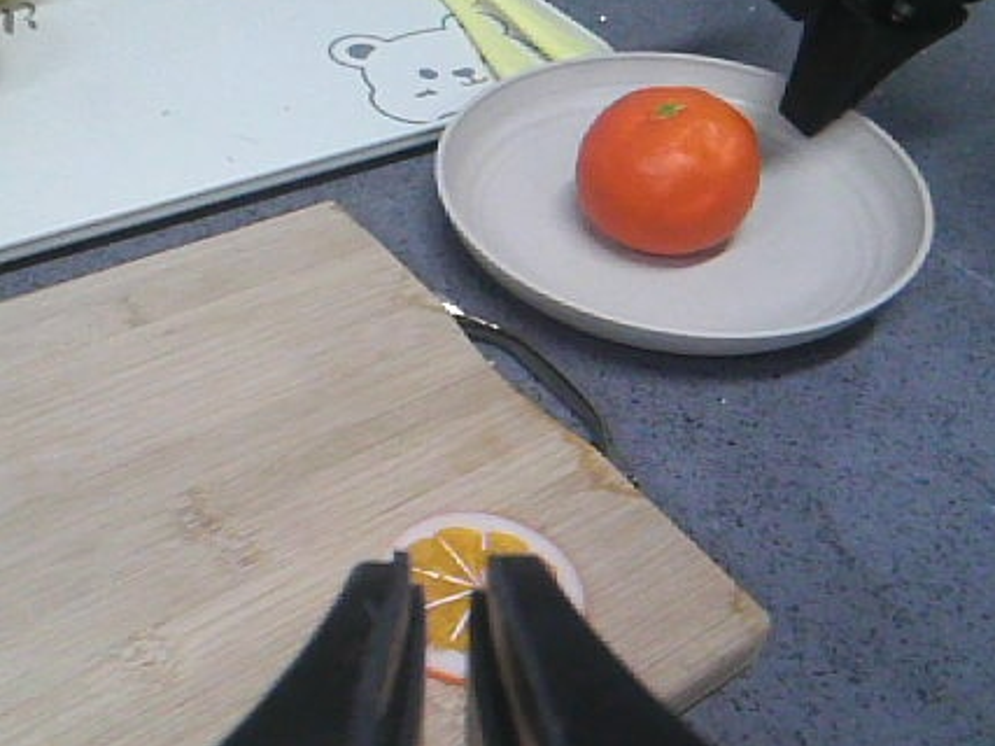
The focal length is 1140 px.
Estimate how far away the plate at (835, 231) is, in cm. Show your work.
Actual size ≈ 19.4 cm
Edge pixels: (443, 203), (930, 203)
Size in the image = 930 - 443 = 487 px
Distance from the camera = focal length · actual size / size in the image = 1140 · 19.4 / 487 = 45.4 cm
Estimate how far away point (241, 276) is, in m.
0.42
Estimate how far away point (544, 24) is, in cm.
59.5
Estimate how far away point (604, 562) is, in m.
0.33
